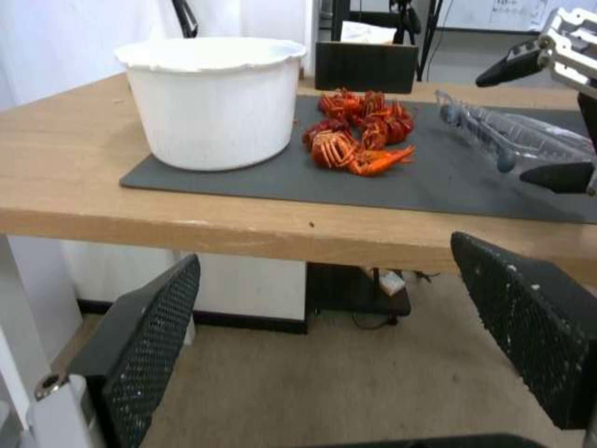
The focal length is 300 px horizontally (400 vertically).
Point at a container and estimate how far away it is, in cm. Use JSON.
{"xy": [214, 97], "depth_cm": 31.3}
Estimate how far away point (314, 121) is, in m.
0.513
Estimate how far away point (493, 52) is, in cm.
274.7
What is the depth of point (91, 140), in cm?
43.4
